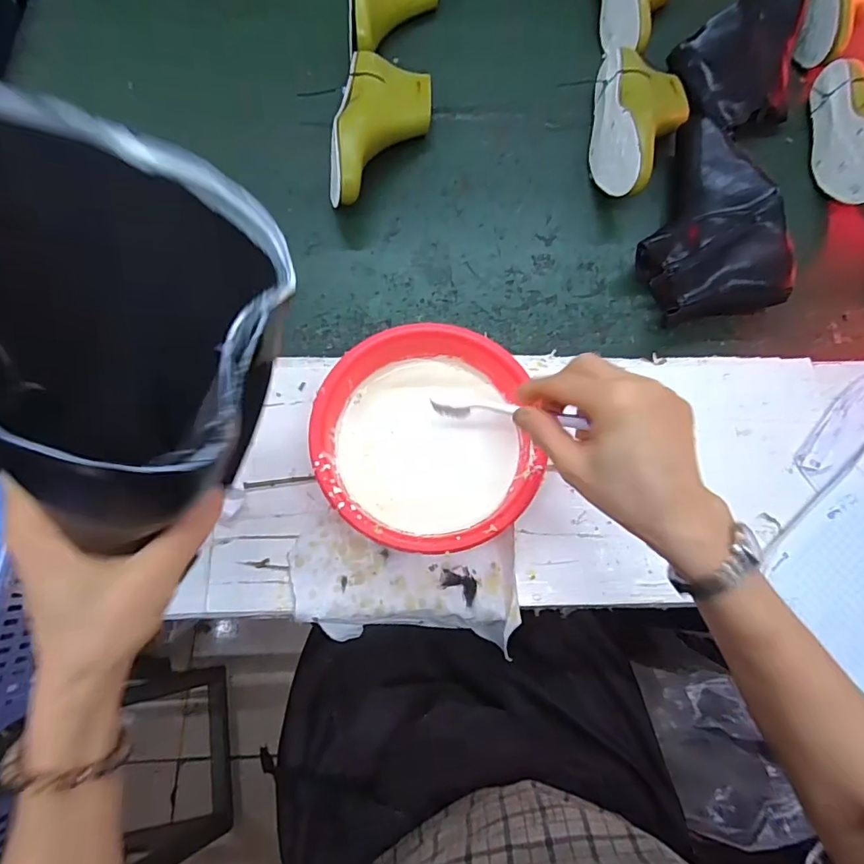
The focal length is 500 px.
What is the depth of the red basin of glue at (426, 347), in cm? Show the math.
Opposite edges: (308, 455), (546, 457)
Actual size: about 21.1 cm
Size in pixels = sqrt((546 - 308)^2 + (457 - 455)^2) = 238 px
Distance from the camera = focal length * actual size / size in pixels = 500 * 21.1 / 238 = 44.3 cm
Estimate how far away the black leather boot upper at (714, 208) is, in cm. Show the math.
Opposite edges: (700, 116), (700, 318)
Actual size: about 23.4 cm
Size in pixels = 318 - 116 = 202 px
Distance from the camera = focal length * actual size / size in pixels = 500 * 23.4 / 202 = 57.9 cm
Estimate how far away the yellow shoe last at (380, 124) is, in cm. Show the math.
Opposite edges: (380, 55), (335, 208)
Actual size: about 19.0 cm
Size in pixels = sqrt((380 - 335)^2 + (208 - 55)^2) = 159 px
Distance from the camera = focal length * actual size / size in pixels = 500 * 19.0 / 159 = 59.7 cm
